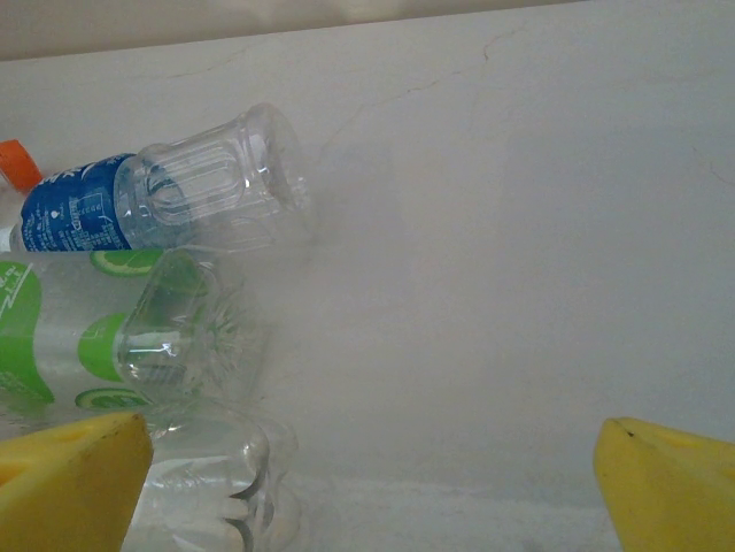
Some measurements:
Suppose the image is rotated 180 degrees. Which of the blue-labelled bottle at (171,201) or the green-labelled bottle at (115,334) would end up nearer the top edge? The green-labelled bottle
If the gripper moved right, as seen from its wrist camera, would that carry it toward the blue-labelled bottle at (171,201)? No
